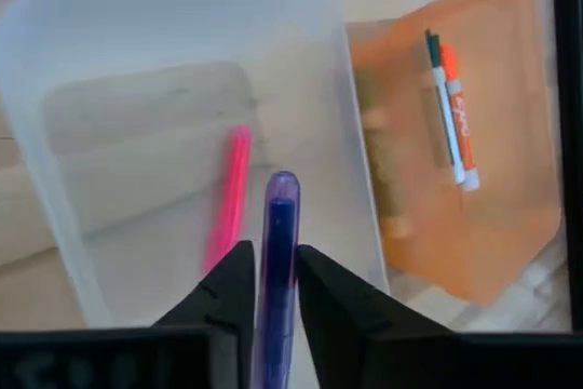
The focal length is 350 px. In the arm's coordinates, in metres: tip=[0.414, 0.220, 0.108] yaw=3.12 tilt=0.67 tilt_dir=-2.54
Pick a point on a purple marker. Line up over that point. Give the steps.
Purple marker: at (276, 243)
Spot straight below the gripper: (176, 238)
Error right in the picture ~ -0.006 m, after correcting for the viewing angle (in raw pixels, the point is right of the landing spot)
Error up in the picture ~ 0.006 m
Picture right, in the arm's axes = (cos(yaw), sin(yaw)) = (cos(3.12), sin(3.12)) = (-1.000, 0.022)
Picture up, in the arm's axes = (-sin(yaw), cos(yaw)) = (-0.022, -1.000)
Move = error right * picture right + error up * picture up = -0.006 * (-1.000, 0.022) + 0.006 * (-0.022, -1.000) = (0.006, -0.006) m
New position = tip + move = (0.414, 0.220) + (0.006, -0.006) = (0.420, 0.214) m
Distance to move = sqrt(0.006**2 + (-0.006)**2) = 0.008 m
Lined up to begin with (within 0.02 m)? 0.008 < 0.02, so yes
